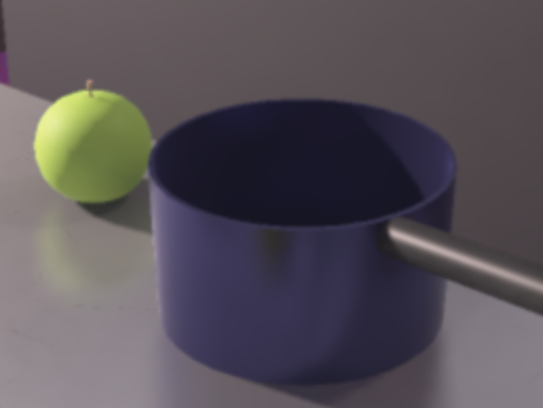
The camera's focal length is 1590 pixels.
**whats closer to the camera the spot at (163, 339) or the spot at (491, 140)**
The spot at (163, 339).

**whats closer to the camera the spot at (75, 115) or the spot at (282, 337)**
The spot at (282, 337).

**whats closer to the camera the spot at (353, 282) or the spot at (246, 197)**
The spot at (353, 282).

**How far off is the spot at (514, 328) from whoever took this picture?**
About 89.9 cm.

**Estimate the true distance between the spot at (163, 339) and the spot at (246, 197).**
About 12.2 cm.

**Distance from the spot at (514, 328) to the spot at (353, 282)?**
About 12.6 cm.

